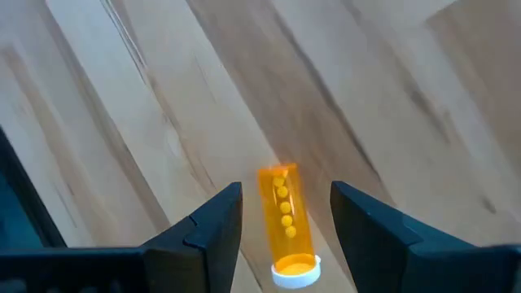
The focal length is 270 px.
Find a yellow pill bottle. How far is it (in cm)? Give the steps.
Pixel: (295, 268)
Edge pixels: (267, 230), (308, 224)
Span in the image = sqrt((308 - 267)^2 + (230 - 224)^2) = 41 px
Physical span: about 2.5 cm
Depth = focal length * physical span / span in the image = 270 * 2.5 / 41 = 16.5 cm
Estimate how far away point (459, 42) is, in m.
0.129
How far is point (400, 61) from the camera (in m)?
0.136
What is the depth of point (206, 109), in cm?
16.5
